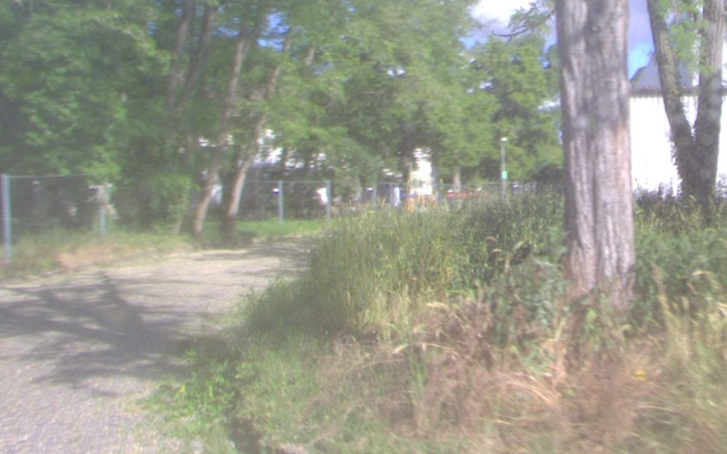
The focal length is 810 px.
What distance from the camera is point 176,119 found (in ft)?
76.9

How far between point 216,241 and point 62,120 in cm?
624

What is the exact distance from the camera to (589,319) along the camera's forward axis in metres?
4.93

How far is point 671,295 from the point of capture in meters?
4.79

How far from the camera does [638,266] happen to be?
5.28 meters

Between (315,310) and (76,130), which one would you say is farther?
(76,130)

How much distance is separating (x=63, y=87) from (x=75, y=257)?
13.1 ft

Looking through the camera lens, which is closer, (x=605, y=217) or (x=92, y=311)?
(x=605, y=217)

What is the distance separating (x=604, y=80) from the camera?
15.9ft

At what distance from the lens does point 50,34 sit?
20.3m

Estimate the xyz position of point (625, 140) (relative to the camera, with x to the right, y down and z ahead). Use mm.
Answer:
(1665, -527, 4929)

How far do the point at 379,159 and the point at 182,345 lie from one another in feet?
94.5

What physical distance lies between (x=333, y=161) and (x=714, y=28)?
2404 centimetres

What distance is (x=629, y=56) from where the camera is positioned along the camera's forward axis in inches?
189

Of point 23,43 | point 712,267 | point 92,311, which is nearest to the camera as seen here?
point 712,267

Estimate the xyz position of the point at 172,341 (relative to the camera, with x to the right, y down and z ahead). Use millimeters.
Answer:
(-2013, 1191, 9426)

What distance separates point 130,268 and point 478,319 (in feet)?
48.0

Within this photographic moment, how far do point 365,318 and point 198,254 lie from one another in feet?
50.2

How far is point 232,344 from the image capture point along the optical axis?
29.3 ft

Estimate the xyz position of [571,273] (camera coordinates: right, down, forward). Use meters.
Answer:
(1.35, 0.30, 5.11)

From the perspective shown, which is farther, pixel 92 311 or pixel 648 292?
pixel 92 311

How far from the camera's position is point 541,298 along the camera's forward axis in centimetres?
470

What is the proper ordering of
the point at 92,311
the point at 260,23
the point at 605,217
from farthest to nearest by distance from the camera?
the point at 260,23
the point at 92,311
the point at 605,217
